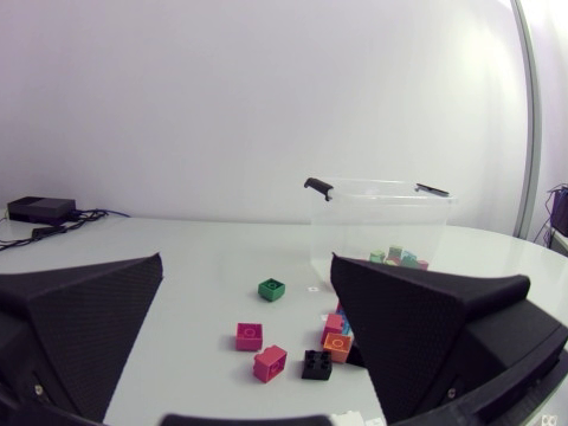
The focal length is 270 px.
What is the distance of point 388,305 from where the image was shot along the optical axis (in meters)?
0.070

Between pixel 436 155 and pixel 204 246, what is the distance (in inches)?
33.47

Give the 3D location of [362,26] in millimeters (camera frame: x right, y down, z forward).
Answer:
(282, -595, 697)

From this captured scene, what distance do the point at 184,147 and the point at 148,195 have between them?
188mm

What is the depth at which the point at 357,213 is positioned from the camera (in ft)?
1.335

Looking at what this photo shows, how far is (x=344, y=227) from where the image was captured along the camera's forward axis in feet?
1.357

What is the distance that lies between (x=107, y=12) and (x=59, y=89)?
304 millimetres

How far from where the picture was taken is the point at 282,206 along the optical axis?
821 mm

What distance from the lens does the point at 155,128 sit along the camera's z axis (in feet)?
2.249

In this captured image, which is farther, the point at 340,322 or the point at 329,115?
the point at 329,115

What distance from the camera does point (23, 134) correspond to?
0.582 m

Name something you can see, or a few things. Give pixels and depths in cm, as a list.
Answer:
- container [381,213]: 41.5 cm
- green brick [271,290]: 41.1 cm

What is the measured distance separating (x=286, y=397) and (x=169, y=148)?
697 millimetres

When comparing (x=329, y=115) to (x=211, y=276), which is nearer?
(x=211, y=276)

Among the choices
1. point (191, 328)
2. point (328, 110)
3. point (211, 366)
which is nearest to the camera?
point (211, 366)

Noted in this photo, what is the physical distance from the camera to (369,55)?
729 mm

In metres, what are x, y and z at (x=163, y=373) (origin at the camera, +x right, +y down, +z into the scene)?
(-0.126, 0.184, 0.240)

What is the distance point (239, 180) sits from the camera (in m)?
0.774
